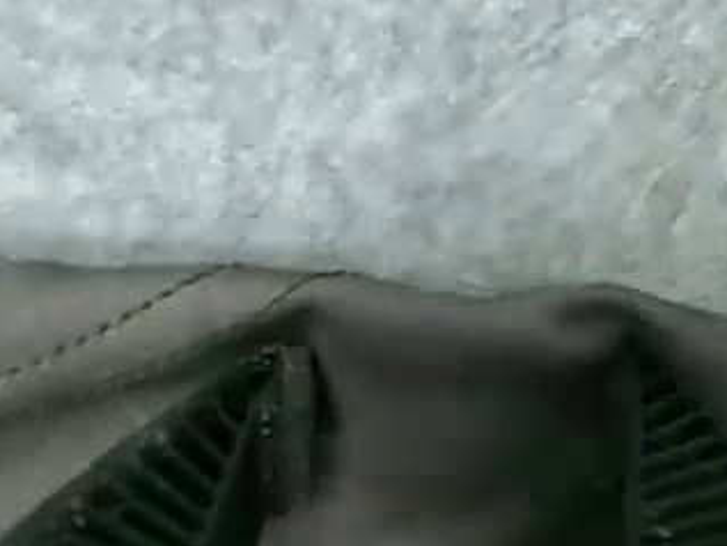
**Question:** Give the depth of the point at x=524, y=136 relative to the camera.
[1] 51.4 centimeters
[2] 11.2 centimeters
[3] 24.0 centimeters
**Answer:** [2] 11.2 centimeters

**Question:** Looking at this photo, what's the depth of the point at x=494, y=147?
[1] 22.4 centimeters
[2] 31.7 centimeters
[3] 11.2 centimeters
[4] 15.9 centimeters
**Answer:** [3] 11.2 centimeters

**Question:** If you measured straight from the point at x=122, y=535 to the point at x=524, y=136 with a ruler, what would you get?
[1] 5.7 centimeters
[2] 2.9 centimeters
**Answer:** [1] 5.7 centimeters

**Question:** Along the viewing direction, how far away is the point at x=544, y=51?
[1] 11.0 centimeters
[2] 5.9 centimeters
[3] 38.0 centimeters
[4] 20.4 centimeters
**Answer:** [1] 11.0 centimeters

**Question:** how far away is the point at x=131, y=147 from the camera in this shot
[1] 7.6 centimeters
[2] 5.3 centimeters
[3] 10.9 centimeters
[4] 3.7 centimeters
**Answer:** [3] 10.9 centimeters

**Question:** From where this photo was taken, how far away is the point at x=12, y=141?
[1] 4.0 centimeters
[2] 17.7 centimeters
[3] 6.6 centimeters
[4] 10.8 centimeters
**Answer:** [4] 10.8 centimeters

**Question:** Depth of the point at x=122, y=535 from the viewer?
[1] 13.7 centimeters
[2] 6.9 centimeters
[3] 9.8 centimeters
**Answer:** [3] 9.8 centimeters

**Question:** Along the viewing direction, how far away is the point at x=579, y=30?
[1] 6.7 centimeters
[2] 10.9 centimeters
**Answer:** [2] 10.9 centimeters

